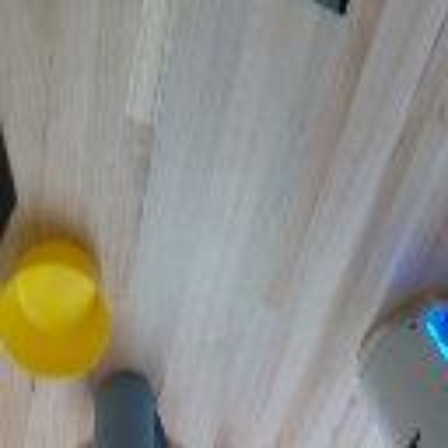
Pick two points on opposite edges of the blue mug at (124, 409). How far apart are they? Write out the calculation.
Physical size ≈ 7.1 cm
Edges: (96, 409), (155, 409)
Size in the image = 155 − 96 = 59 px
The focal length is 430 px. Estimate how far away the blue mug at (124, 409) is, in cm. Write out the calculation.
Distance from the camera = focal length × physical size / size in the image = 430 × 7.1 / 59 = 51.7 cm
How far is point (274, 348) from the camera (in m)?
0.61
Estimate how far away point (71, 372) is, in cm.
47.3
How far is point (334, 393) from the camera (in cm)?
65.9
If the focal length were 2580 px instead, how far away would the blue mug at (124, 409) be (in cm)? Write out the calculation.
Distance from the camera = focal length × physical size / size in the image = 2580 × 7.1 / 59 = 310.5 cm
